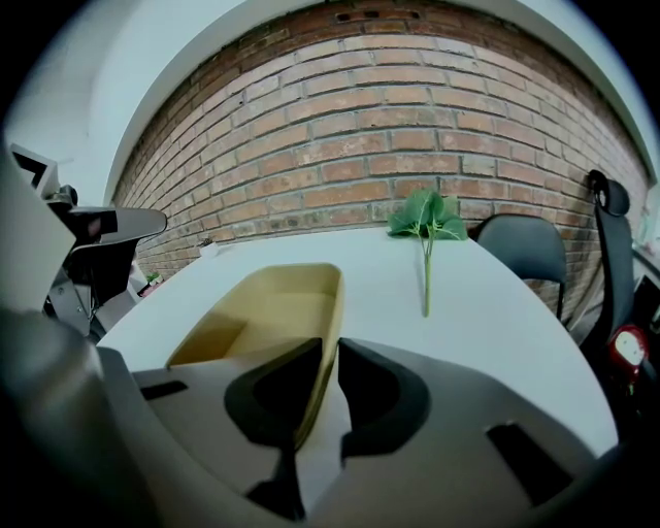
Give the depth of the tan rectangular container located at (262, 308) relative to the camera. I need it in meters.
About 0.161 m.
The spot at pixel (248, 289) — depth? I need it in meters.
About 0.156 m.
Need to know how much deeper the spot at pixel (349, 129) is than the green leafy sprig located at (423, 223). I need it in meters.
About 0.041 m.
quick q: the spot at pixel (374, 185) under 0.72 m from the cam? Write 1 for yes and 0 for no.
1
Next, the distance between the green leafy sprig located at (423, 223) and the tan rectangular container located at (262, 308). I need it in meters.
About 0.292 m.
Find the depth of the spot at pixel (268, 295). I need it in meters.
About 0.168 m.
